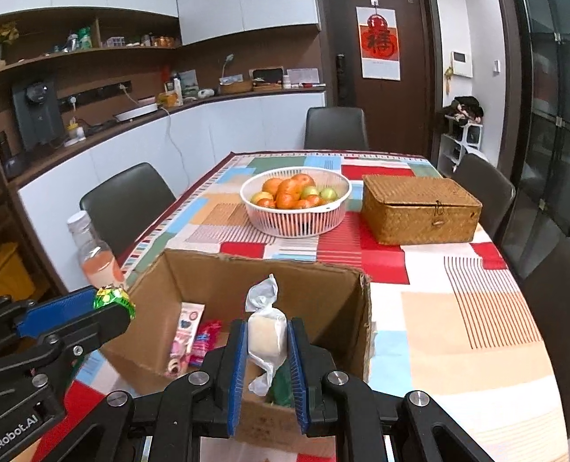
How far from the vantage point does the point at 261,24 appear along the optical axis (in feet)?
4.907

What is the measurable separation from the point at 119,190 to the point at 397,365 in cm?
95.8

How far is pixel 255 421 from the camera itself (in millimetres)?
163

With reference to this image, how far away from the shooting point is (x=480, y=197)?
64.9 cm

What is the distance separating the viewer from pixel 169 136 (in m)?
1.477

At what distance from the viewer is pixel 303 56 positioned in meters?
1.832

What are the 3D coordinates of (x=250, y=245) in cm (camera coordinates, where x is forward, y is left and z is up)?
(56.1, 7.2, -3.0)

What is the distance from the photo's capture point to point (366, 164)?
97.2cm

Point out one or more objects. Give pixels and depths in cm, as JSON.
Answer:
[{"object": "pink drink bottle", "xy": [98, 258], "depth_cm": 35.6}, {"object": "open cardboard box", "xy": [320, 289], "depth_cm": 27.0}, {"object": "white wrapped candy", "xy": [266, 333], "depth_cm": 11.3}]

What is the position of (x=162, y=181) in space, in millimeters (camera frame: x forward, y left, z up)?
(989, 482, 206)

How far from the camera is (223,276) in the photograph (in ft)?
0.969

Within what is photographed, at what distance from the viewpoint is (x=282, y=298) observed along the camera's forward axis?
0.948 ft

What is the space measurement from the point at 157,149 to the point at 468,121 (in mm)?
2127

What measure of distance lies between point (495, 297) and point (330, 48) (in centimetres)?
218.9

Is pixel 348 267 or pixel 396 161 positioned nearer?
pixel 348 267

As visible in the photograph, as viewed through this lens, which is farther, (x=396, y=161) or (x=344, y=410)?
(x=396, y=161)

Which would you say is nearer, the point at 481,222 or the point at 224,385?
the point at 224,385

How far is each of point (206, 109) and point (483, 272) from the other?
80.12 inches
